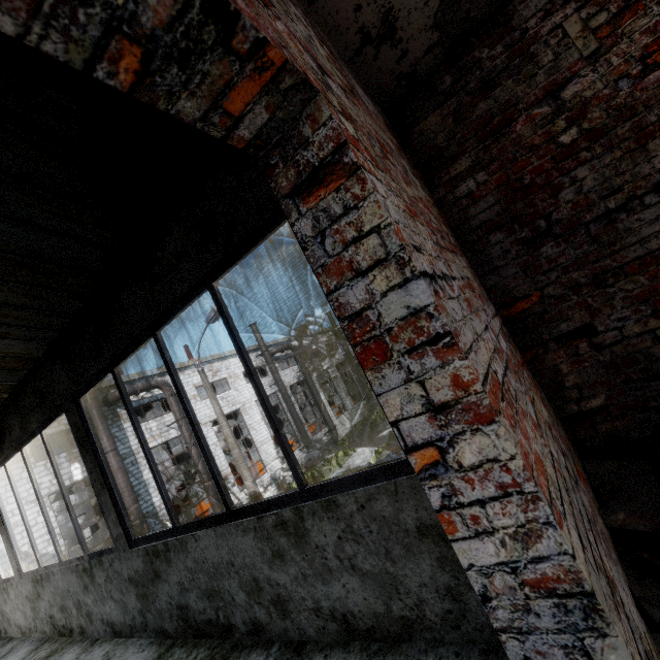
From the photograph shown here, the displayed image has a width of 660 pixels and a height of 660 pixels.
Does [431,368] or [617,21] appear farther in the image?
[617,21]

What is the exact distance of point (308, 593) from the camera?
2002mm

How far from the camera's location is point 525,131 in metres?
2.42

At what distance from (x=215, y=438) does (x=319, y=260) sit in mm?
23594

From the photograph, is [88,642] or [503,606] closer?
[503,606]

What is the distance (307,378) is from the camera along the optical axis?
31188 mm

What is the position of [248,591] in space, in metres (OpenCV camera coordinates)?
(-0.56, 1.80, 2.27)

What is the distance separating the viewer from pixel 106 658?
304cm

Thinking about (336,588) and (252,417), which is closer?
(336,588)

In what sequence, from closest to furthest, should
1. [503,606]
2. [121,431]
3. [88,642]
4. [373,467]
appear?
[503,606]
[373,467]
[88,642]
[121,431]

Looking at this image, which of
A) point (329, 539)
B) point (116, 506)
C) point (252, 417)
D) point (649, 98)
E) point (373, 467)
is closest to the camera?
point (373, 467)

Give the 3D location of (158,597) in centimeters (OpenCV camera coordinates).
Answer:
(-148, 231, 285)

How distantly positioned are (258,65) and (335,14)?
4.95 ft

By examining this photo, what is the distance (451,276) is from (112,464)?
63.9 ft

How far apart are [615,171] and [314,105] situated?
231 centimetres

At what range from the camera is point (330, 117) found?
1.02 metres

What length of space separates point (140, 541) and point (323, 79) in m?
3.66

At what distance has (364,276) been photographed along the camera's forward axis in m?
1.03

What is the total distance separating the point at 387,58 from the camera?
91.7 inches

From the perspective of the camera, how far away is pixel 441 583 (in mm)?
1580

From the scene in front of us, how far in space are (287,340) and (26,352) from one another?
29656 millimetres

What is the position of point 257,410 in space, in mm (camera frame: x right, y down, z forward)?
(-5735, 6386, 26031)

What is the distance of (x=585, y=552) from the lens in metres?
0.98
